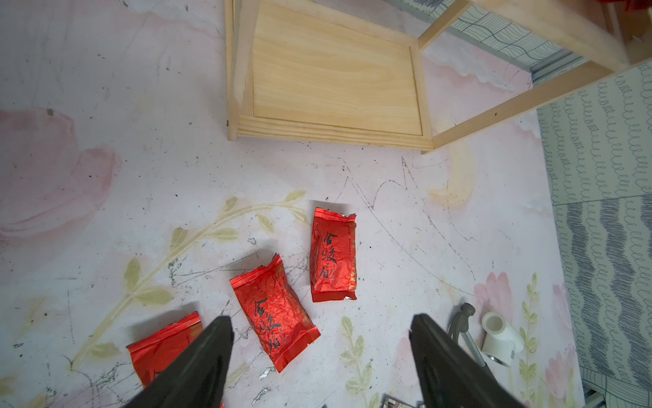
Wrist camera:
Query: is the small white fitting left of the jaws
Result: no
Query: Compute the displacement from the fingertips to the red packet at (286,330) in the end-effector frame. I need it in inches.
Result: 1.4 inches to the left, 4.9 inches down and 3.4 inches forward
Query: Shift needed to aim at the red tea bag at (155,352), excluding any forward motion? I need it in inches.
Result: 5.7 inches to the left and 4.4 inches down
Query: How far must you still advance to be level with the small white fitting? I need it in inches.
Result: about 6.1 inches
